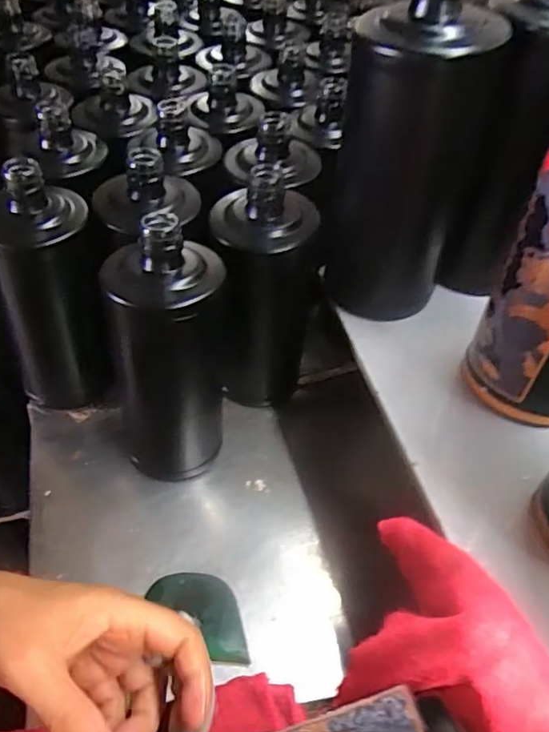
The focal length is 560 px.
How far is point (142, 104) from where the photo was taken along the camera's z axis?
51.8cm

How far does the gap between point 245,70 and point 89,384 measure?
1.149ft

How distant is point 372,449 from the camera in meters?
0.517

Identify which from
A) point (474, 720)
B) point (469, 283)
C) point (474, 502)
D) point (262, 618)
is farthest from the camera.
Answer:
point (469, 283)

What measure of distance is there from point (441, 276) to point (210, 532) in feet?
0.833

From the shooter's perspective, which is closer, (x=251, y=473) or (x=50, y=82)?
(x=251, y=473)

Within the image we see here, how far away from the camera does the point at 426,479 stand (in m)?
0.321

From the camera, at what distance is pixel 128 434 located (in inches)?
18.19

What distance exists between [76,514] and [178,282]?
200mm

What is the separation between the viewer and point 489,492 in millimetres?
315

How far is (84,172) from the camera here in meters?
0.443

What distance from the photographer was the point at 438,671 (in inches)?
9.10

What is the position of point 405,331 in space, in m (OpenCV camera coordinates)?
(0.090, -0.022, 0.405)

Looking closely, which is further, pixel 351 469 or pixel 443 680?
pixel 351 469

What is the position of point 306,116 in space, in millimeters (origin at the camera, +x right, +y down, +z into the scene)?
(25, -211, 511)

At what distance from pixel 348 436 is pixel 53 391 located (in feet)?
0.880

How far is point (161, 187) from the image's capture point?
0.400 meters

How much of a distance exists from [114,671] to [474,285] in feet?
1.148

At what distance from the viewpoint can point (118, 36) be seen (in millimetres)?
623

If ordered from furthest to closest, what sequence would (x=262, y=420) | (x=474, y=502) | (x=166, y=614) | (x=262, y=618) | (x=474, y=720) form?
(x=262, y=420) → (x=262, y=618) → (x=474, y=502) → (x=166, y=614) → (x=474, y=720)

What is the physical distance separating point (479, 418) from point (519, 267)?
0.096 meters

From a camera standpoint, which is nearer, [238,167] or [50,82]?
[238,167]

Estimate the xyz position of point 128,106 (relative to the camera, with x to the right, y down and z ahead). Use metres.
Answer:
(-0.130, -0.223, 0.501)
